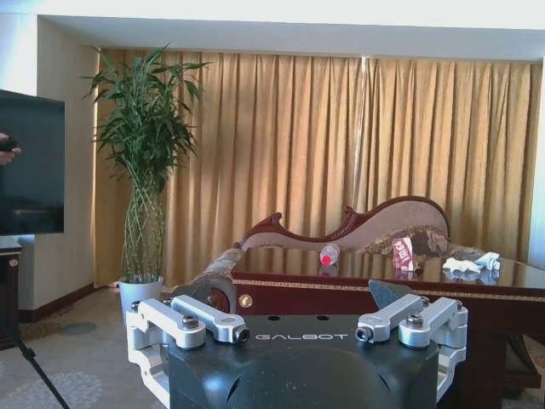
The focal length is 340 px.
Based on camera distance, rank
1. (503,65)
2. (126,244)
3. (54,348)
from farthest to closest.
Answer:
(503,65) > (126,244) > (54,348)

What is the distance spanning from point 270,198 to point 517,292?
2.361 meters

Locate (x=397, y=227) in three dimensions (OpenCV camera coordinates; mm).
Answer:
(944, 146, 2562)

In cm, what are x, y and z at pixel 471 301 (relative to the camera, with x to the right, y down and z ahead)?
(62.5, 29.2, 105.3)

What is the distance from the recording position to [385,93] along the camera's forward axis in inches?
125.06

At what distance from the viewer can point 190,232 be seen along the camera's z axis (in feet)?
10.629

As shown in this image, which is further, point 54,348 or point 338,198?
point 338,198

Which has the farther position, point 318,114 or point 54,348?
point 318,114

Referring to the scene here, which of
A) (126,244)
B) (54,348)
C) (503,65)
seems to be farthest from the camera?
(503,65)

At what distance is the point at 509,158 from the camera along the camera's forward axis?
3170 mm

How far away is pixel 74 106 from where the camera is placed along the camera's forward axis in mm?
2896

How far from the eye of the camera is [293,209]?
3225 millimetres

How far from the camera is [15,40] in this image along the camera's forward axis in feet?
7.999

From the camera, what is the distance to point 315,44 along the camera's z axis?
277.0 centimetres

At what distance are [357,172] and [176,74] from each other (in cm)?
180.0

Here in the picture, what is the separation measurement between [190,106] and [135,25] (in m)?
0.806

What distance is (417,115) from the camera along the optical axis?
3.189 m

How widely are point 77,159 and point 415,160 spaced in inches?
123.11

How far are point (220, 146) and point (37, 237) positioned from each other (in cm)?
168.4

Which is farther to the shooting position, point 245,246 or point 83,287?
point 83,287

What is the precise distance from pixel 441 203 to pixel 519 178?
74.9 centimetres

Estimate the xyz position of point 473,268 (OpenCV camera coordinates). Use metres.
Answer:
(0.726, 0.219, 1.215)

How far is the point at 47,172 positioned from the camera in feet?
7.674
